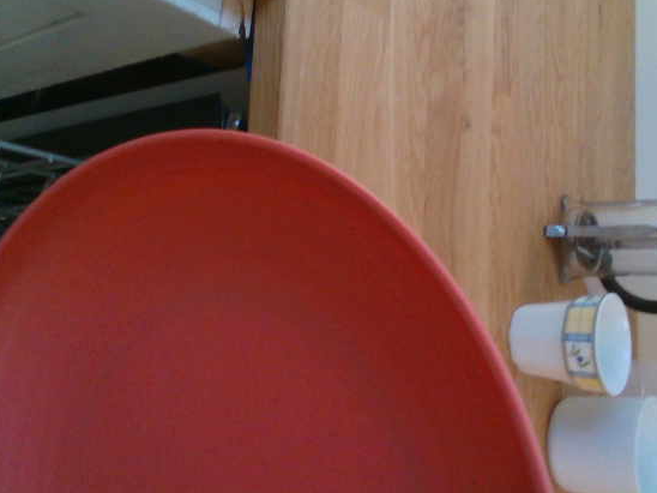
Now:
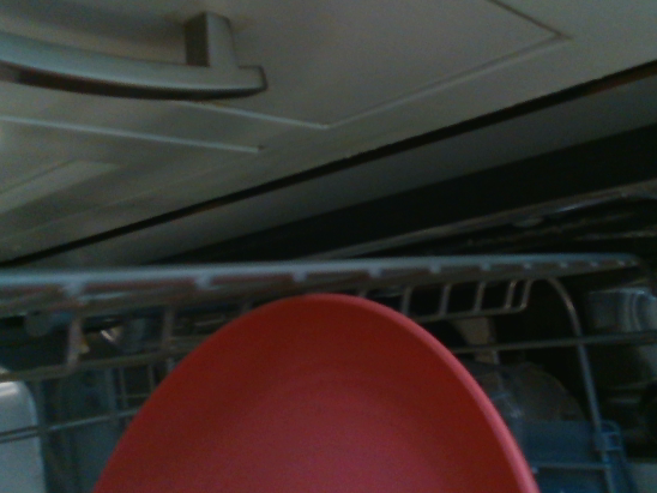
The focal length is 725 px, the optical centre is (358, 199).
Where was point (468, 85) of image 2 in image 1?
[50, 34]
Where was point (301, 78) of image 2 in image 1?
out of view
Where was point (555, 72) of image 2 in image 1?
[111, 37]
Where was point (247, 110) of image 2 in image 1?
out of view
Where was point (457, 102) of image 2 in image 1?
[60, 48]
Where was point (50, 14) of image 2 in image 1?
out of view
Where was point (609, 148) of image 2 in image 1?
[181, 106]
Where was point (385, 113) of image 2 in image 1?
[10, 45]
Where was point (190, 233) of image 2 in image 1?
out of view
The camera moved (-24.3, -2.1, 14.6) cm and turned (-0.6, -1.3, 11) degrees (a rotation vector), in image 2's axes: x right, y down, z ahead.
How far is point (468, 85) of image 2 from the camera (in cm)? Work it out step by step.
Same point in image 1: (50, 34)
Lens distortion: small
With the camera's turn undone = (50, 34) rotated by (0.6, 1.3, -11) degrees = (42, 88)
Shift in x = 42 − 468 = -426 px
Pixels from centre = 42 − 358 = -316 px
Depth = (focal length × move right − pixels from centre × move ahead) ÷ shift = (725 × (-24.3) − (-316) × 14.6) ÷ (-426) = (-17617.5 − (-4613.6)) ÷ (-426) = -13003.9 ÷ (-426) = 30.5 cm
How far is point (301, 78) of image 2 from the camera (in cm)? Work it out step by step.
Same point in image 1: out of view, so can't triangulate
Depth by eye ≈ 27.4 cm
